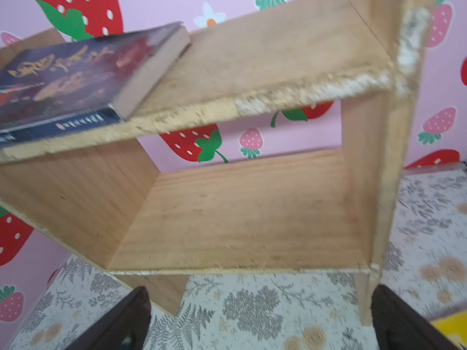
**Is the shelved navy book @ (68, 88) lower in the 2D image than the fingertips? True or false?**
false

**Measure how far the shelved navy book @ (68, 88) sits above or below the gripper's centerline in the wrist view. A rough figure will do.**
up by 62 mm

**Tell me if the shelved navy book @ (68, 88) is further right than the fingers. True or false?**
false

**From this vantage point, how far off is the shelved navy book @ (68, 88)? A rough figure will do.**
185 mm

